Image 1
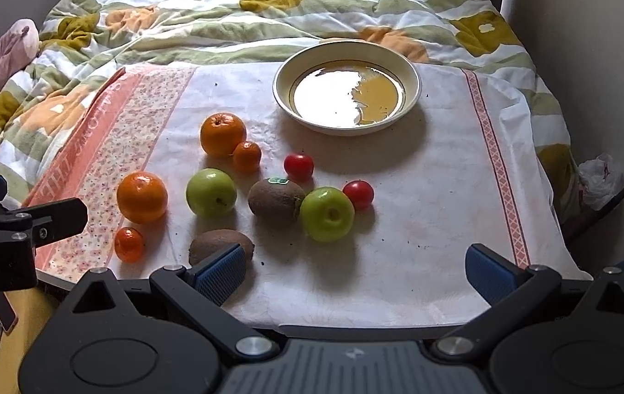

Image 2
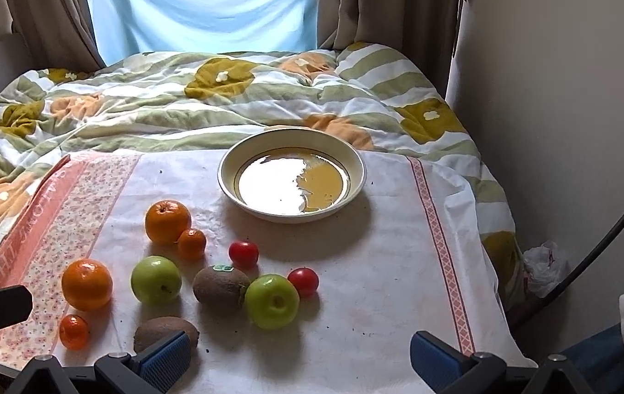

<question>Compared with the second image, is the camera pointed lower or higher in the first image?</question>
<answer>Lower</answer>
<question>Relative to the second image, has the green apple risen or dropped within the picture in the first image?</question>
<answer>Risen</answer>
